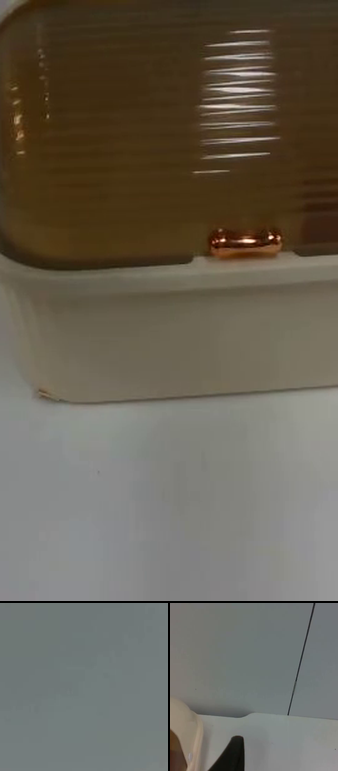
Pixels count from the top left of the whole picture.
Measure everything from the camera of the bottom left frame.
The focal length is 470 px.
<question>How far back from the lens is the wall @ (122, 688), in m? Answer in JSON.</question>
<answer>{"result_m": 0.529}</answer>
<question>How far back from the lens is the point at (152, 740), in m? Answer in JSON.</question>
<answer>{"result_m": 0.562}</answer>
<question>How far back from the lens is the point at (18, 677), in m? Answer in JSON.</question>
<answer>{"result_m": 0.515}</answer>
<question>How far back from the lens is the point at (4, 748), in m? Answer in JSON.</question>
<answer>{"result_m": 0.556}</answer>
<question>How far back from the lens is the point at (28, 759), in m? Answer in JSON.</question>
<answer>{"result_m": 0.565}</answer>
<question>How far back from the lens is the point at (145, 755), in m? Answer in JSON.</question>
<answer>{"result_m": 0.572}</answer>
